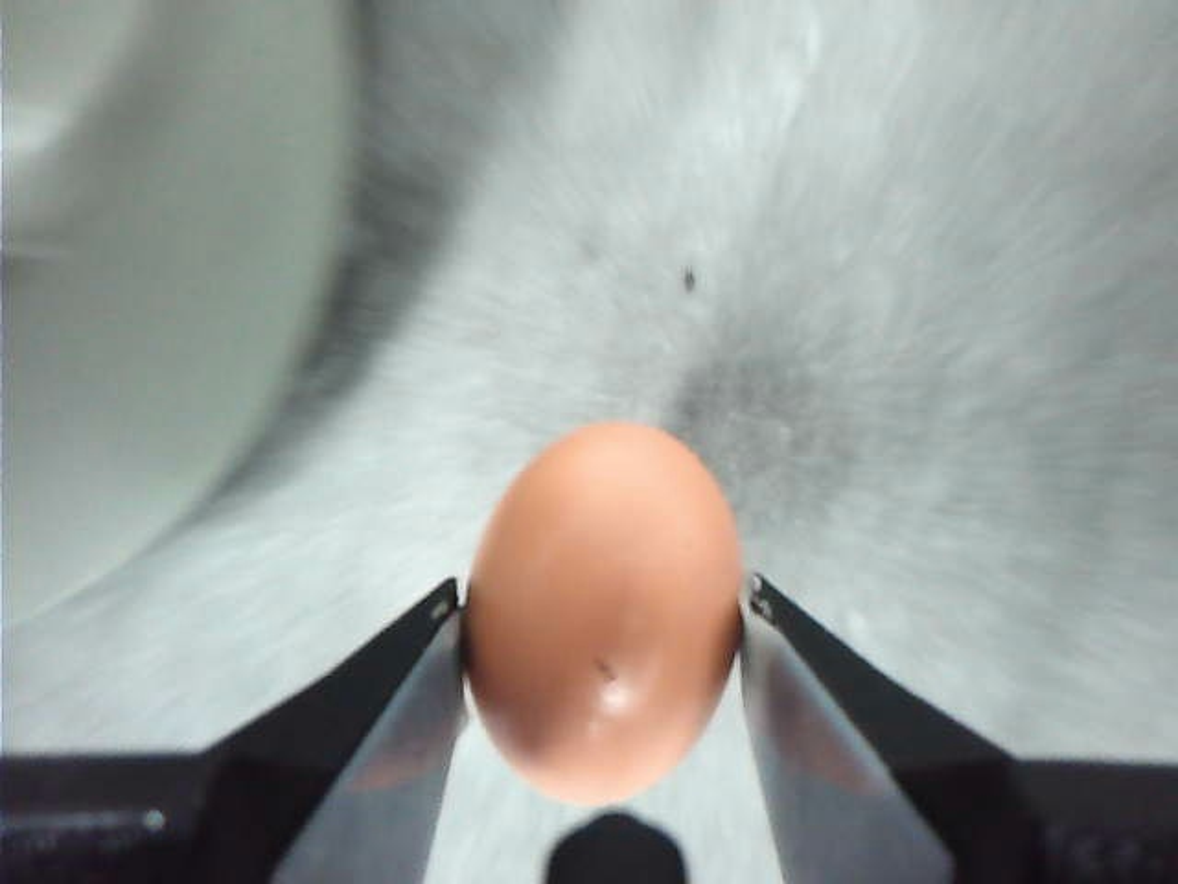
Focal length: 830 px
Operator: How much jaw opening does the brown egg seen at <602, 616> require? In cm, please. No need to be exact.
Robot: 4 cm.
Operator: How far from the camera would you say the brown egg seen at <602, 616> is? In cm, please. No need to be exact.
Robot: 11 cm.
